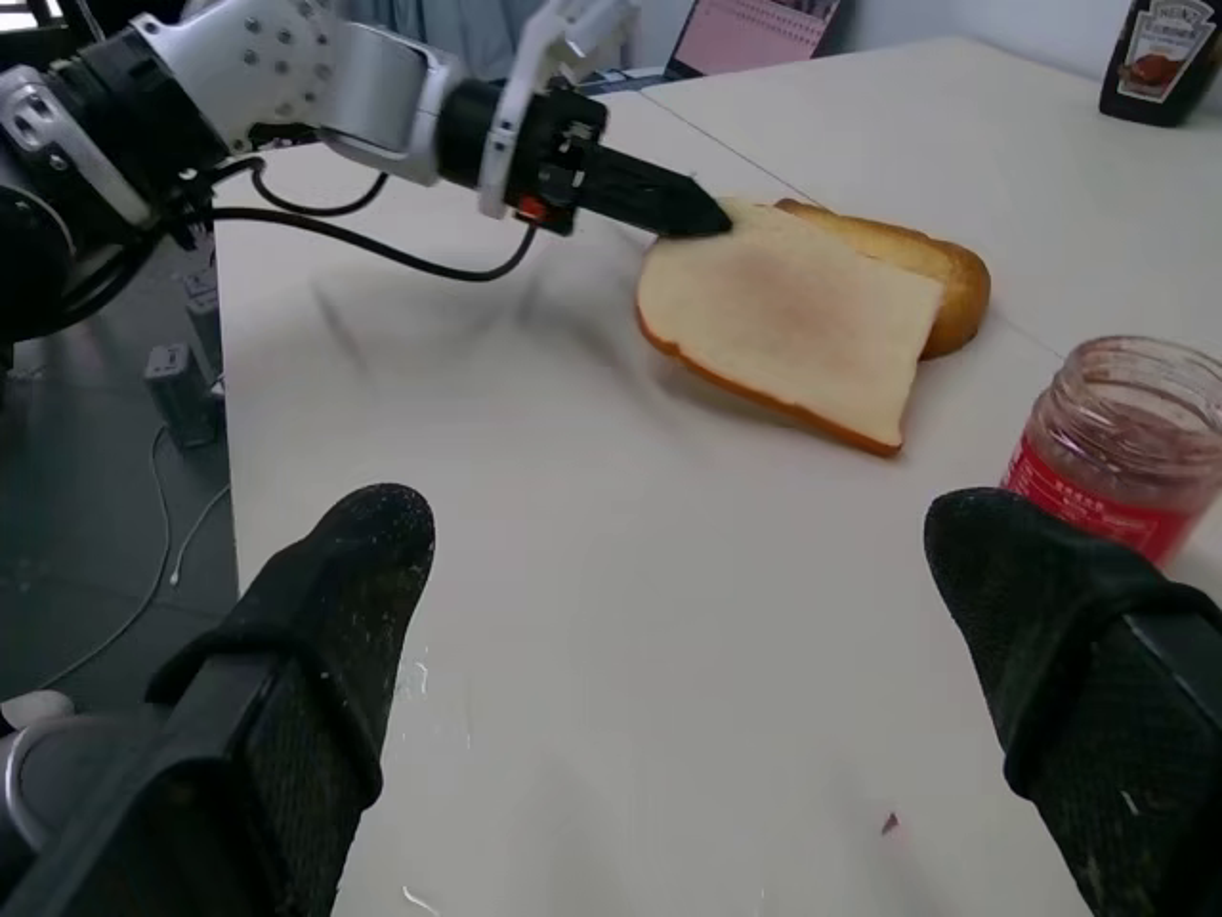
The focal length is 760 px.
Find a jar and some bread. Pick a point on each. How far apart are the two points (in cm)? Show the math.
Jar: at (1117, 457), depth: about 21.7 cm
Bread: at (808, 325), depth: about 34.4 cm
Difference across the image: about 8.2 cm
Depth difference = 34.4 - 21.7 = 12.7 cm
Total distance = sqrt(difference across the image^2 + depth difference^2) = sqrt(8.2^2 + 12.7^2) = 15.1 cm
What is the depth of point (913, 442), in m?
0.323
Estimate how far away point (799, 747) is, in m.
0.223
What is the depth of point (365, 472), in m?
0.318
